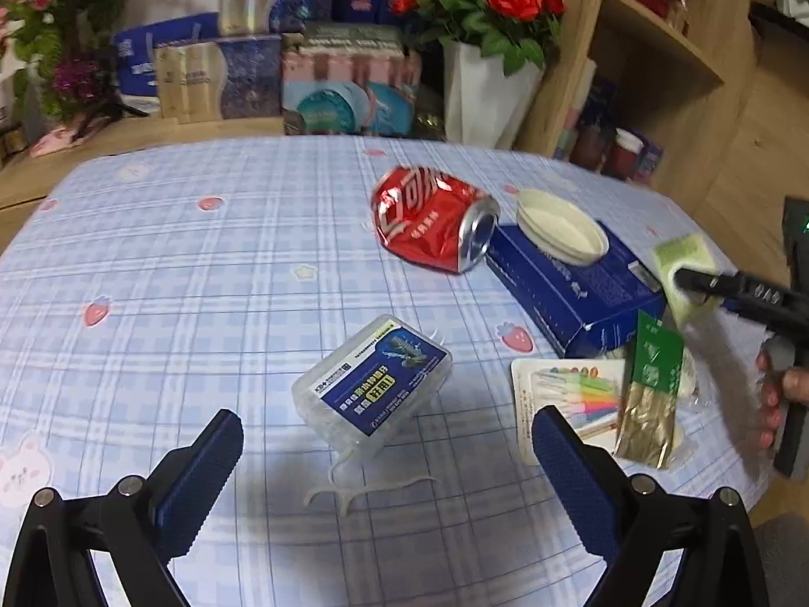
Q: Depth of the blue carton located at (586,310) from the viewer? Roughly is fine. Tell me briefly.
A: Looks like 22cm.
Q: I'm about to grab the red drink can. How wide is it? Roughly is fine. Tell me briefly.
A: Maybe 10cm.
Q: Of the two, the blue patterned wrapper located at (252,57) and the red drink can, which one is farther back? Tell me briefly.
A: The blue patterned wrapper, it's more distant.
